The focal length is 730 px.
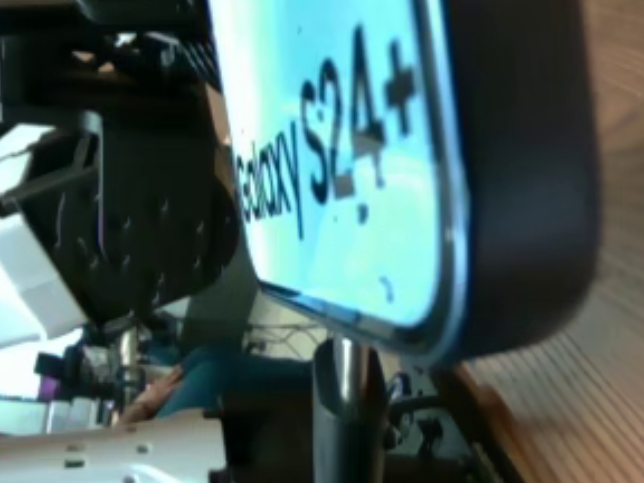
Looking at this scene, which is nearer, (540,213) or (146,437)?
(540,213)

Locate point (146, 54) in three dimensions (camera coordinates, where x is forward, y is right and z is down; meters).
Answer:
(0.226, -0.052, -0.056)

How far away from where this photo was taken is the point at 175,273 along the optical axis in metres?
0.247

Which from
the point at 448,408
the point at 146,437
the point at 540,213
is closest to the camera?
the point at 540,213

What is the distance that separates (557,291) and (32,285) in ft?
0.765

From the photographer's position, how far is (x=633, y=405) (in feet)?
1.087

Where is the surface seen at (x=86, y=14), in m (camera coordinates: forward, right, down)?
(0.161, -0.050, -0.048)

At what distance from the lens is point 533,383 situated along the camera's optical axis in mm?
408

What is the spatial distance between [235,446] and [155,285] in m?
0.129

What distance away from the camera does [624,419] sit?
1.096ft

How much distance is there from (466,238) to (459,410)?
1.416 feet

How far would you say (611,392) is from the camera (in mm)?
348

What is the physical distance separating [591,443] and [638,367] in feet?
0.157

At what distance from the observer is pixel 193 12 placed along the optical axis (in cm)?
14.5

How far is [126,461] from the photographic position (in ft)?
1.062

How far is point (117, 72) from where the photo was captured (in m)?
0.241

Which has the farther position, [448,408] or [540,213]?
[448,408]

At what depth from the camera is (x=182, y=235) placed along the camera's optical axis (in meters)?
0.243

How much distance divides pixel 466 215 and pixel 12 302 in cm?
23.9

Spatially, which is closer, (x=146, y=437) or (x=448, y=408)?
(x=146, y=437)

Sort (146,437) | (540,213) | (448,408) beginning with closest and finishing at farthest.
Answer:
(540,213)
(146,437)
(448,408)

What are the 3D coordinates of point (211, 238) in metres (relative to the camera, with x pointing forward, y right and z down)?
(0.246, -0.037, -0.001)
